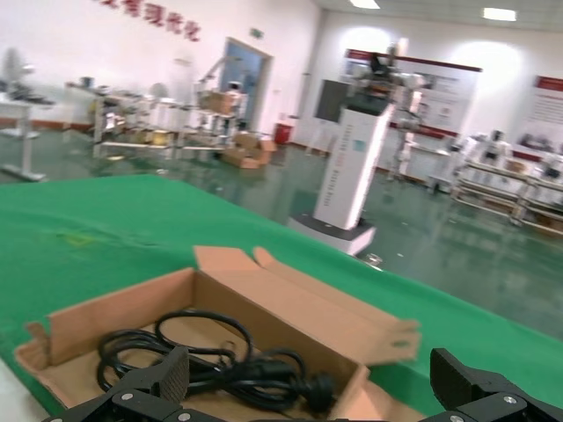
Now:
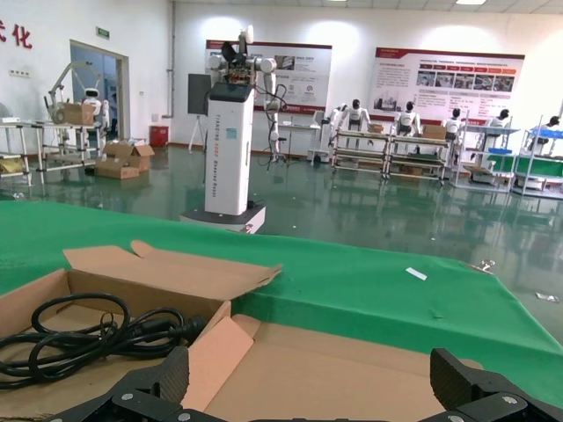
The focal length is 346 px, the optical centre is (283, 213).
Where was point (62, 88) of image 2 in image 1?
[211, 78]
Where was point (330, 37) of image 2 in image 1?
[483, 59]
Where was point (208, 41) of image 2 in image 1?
[349, 50]
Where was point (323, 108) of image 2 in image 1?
[455, 134]
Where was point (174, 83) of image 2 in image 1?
[309, 87]
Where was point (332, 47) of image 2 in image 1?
[482, 70]
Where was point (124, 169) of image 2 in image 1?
[246, 159]
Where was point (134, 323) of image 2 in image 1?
[254, 360]
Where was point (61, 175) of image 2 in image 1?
[192, 154]
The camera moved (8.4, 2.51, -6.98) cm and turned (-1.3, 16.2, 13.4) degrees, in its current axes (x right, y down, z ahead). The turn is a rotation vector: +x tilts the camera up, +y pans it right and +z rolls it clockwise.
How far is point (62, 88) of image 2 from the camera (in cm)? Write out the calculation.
Match in image 1: (211, 78)
Lens distortion: small
Without the rotation = (211, 78) rotated by (1.3, -16.2, -13.4) degrees = (63, 87)
Disparity in x = 63 − 62 = 1 px, too small to triangulate
Estimated depth ≈ 490.7 cm
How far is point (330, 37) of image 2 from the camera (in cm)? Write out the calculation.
Match in image 1: (483, 59)
Lens distortion: small
Without the rotation = (483, 59) rotated by (1.3, -16.2, -13.4) degrees = (334, 37)
Disparity in x = 334 − 330 = 4 px, too small to triangulate
Estimated depth ≈ 613.8 cm
